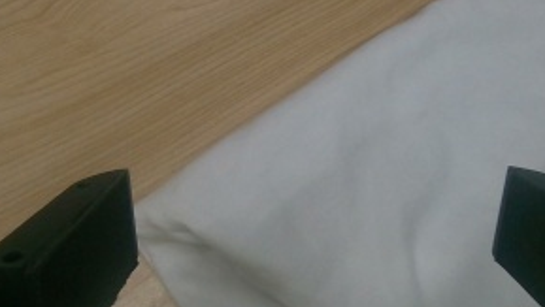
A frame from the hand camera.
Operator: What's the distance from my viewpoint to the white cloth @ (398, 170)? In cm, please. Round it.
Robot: 17 centimetres
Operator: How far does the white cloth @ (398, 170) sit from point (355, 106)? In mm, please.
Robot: 33 millimetres
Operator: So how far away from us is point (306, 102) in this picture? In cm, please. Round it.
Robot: 17 centimetres
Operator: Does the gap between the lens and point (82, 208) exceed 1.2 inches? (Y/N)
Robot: Y
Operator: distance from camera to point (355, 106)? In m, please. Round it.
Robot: 0.18 metres
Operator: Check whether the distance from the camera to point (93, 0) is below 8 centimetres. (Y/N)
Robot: N
